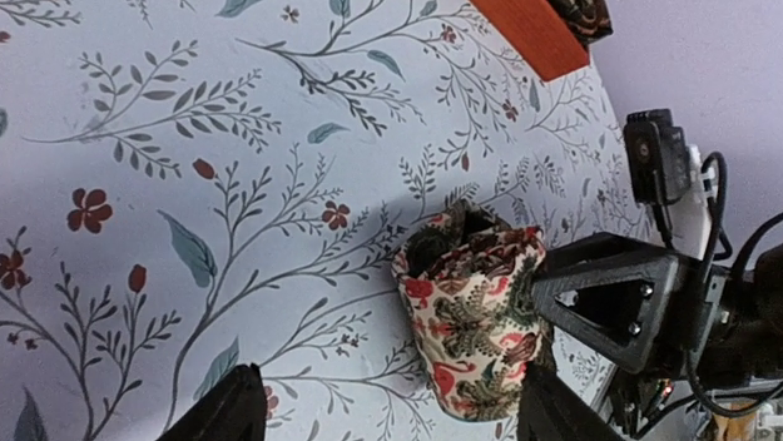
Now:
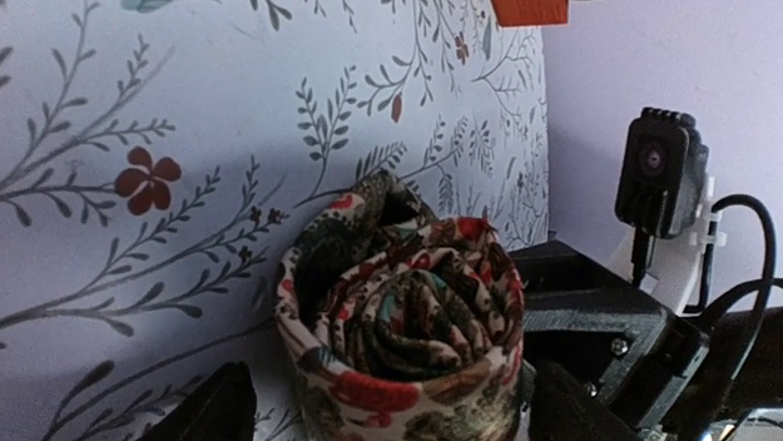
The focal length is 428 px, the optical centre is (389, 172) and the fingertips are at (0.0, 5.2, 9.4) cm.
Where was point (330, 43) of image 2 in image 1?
[411, 135]
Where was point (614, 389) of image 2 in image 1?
[655, 323]
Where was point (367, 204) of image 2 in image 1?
[453, 218]
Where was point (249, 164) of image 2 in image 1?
[382, 204]
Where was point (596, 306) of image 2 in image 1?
[616, 264]
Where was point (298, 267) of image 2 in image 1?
[409, 249]
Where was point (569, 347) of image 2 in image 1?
[615, 301]
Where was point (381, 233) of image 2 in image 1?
[469, 237]
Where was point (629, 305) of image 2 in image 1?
[643, 258]
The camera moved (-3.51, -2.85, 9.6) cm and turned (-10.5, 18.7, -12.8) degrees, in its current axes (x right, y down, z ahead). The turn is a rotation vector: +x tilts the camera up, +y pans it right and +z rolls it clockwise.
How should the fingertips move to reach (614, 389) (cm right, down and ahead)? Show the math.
In image 1: (655, 323)
Lens distortion: large, but it mostly cancels out here
With the camera's turn undone = (655, 323) rotated by (10.5, -18.7, 12.8) degrees = (458, 259)
Disparity in x = 458 − 614 = -156 px
Pixels from centre = 458 − 389 = 69 px
Depth = (focal length × move right − pixels from centre × move ahead) ÷ disparity = (428 × (-3.51) − 69 × 9.6) ÷ (-156) = (-1502.28 − 662.4) ÷ (-156) = -2164.68 ÷ (-156) = 13.9 cm
Right of the camera ≈ 9.0 cm
Down from the camera ≈ 8.7 cm
From the fingertips = (right, down, depth) − fingertips = (9.0, 8.7, 13.9) − (0.0, 5.2, 9.4) = (9.0, 3.5, 4.5) cm
Is that point where the fingertips would close? no
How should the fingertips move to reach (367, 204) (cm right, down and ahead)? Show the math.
In image 1: (453, 218)
Lens distortion: small
With the camera's turn undone = (453, 218) rotated by (10.5, -18.7, 12.8) degrees = (310, 137)
Disparity in y = 137 − 204 = -67 px
Pixels from centre = 137 − 172 = -35 px
Depth = (focal length × move down − pixels from centre × move ahead) ÷ disparity = (428 × (-2.85) − (-35) × 9.6) ÷ (-67) = (-1219.8 − (-336)) ÷ (-67) = -883.8 ÷ (-67) = 13.2 cm
Right of the camera = (x − centre x) × depth ÷ focal length = (367 − 389) × 13.2 ÷ 428 = -0.7 cm
Down from the camera = (y − centre y) × depth ÷ focal length = (204 − 172) × 13.2 ÷ 428 = 1.0 cm
From the fingertips = (right, down, depth) − fingertips = (-0.7, 1.0, 13.2) − (0.0, 5.2, 9.4) = (-0.7, -4.2, 3.8) cm
Is that point where the fingertips would close? no
